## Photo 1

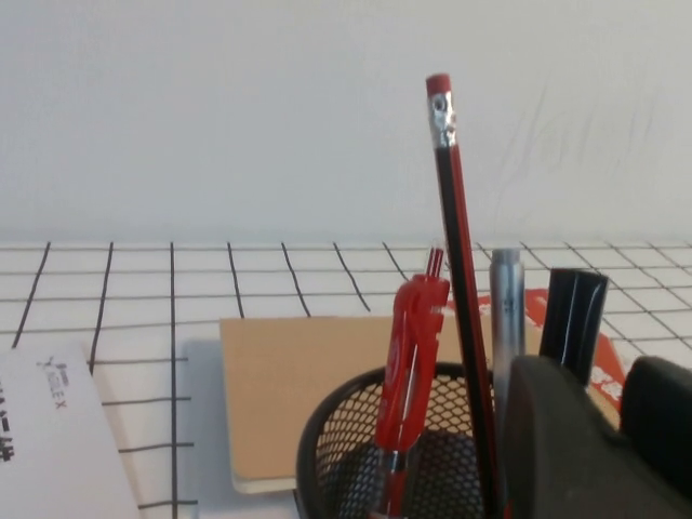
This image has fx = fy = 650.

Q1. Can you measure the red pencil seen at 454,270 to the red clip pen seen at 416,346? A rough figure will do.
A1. 25 mm.

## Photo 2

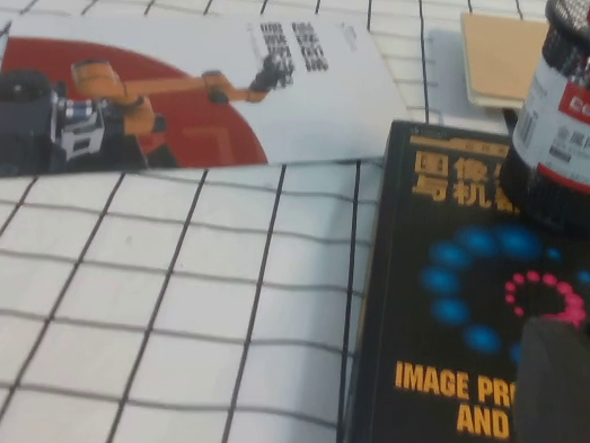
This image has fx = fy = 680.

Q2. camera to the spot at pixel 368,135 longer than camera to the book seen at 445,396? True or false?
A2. True.

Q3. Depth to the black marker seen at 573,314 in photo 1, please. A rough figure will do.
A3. 183 mm.

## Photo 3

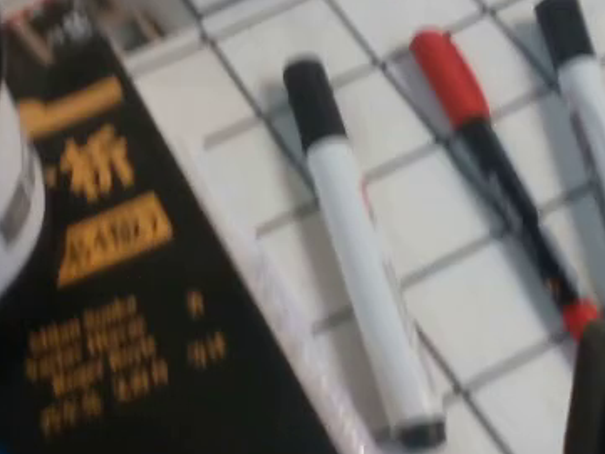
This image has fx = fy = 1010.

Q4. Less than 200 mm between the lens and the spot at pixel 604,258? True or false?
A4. False.

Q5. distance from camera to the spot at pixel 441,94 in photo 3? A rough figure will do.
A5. 343 mm.

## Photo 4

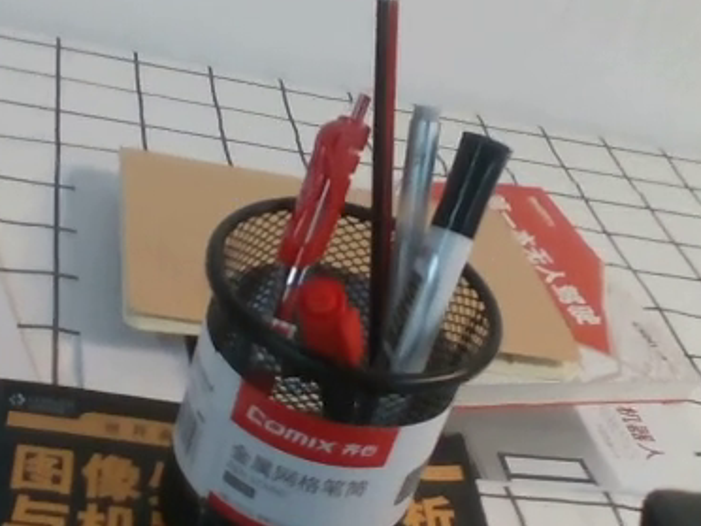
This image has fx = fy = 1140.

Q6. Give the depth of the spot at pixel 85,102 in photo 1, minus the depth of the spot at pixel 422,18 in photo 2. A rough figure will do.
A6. -127 mm.

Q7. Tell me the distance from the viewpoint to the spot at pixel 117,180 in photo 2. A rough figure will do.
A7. 417 mm.

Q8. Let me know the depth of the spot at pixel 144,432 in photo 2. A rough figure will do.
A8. 290 mm.

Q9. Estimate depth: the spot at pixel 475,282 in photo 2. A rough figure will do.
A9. 326 mm.

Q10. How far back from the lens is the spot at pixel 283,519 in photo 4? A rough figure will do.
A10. 338 mm.

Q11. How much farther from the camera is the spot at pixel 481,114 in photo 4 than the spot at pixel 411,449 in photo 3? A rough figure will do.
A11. 521 mm.

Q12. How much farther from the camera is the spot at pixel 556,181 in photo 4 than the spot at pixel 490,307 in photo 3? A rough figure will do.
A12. 442 mm.

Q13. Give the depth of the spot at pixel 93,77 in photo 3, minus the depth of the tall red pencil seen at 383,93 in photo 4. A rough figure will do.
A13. -53 mm.

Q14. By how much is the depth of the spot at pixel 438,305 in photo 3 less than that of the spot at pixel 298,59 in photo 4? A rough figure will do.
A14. 445 mm.

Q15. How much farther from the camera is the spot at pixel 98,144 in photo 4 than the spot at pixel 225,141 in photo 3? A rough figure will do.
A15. 288 mm.

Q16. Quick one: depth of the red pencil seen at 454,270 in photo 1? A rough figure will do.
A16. 194 mm.

